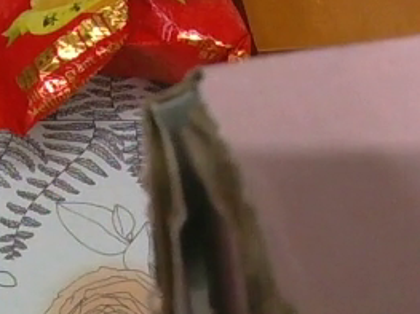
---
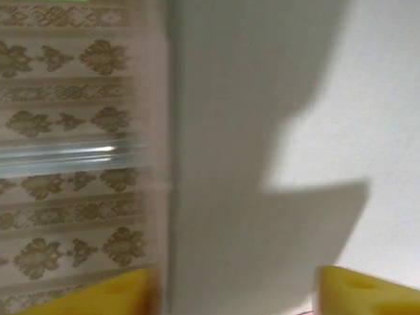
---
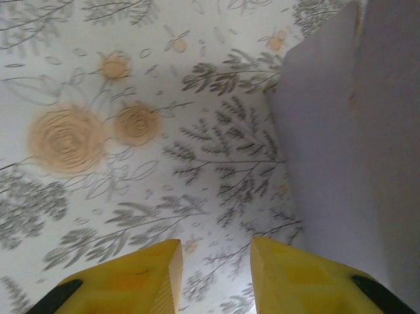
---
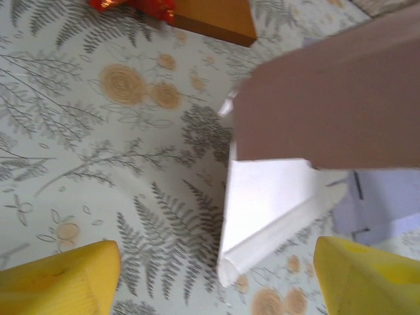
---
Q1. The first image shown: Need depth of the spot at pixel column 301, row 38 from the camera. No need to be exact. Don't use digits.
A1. two hundred eight millimetres

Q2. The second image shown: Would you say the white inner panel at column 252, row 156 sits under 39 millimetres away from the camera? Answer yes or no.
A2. no

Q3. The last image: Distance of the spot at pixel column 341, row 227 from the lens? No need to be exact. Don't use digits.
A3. three hundred forty millimetres

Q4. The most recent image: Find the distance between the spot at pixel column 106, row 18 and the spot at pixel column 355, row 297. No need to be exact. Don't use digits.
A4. two hundred seventy-seven millimetres

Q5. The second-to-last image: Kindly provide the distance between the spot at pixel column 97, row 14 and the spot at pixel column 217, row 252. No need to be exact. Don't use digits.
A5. one hundred eighty-seven millimetres

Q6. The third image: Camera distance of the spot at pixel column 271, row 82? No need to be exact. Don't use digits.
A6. two hundred twenty-one millimetres

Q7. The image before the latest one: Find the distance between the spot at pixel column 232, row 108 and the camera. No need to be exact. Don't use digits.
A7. two hundred four millimetres

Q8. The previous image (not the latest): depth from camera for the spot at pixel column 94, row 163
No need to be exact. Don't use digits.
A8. one hundred sixty millimetres

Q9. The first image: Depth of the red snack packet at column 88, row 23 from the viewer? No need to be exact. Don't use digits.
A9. one hundred seventy-nine millimetres

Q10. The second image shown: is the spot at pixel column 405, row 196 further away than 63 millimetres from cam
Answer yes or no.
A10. yes

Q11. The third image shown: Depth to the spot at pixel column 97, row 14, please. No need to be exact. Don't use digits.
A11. one hundred fifty-six millimetres

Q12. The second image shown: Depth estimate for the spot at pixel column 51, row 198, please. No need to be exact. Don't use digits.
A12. six hundred seventy-three millimetres

